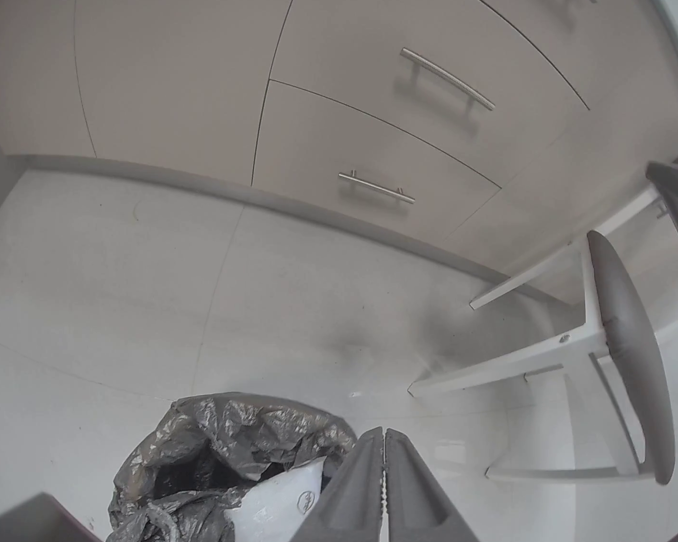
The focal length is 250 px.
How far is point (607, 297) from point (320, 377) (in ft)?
1.596

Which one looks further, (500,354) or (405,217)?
(500,354)

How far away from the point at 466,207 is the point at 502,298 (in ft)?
1.680

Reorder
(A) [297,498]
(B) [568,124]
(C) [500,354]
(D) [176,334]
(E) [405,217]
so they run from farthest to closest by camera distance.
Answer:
(C) [500,354], (E) [405,217], (D) [176,334], (B) [568,124], (A) [297,498]

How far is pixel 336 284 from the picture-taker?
1.927 ft

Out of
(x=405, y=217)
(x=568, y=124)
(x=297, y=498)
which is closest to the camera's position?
(x=297, y=498)

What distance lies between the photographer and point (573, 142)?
297 mm

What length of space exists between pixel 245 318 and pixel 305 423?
1.095ft

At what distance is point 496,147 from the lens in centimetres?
35.8

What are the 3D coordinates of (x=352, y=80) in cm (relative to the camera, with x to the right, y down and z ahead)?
(1.0, -27.3, 31.4)

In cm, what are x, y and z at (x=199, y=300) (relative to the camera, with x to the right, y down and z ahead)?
(-27.7, 5.2, 46.5)

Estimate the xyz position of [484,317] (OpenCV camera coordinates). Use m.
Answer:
(0.472, 0.143, 0.712)

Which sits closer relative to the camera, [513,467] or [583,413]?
[513,467]

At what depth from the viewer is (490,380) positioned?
32.4 cm

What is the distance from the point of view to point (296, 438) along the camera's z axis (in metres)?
0.176

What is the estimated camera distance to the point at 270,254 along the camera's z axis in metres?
0.568

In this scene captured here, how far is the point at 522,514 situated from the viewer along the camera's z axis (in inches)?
15.15

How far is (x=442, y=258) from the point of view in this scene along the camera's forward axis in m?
0.734

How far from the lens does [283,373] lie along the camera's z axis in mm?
448

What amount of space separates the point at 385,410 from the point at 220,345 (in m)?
0.359

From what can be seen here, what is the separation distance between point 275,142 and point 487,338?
767mm

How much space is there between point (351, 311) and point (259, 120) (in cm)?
42.0
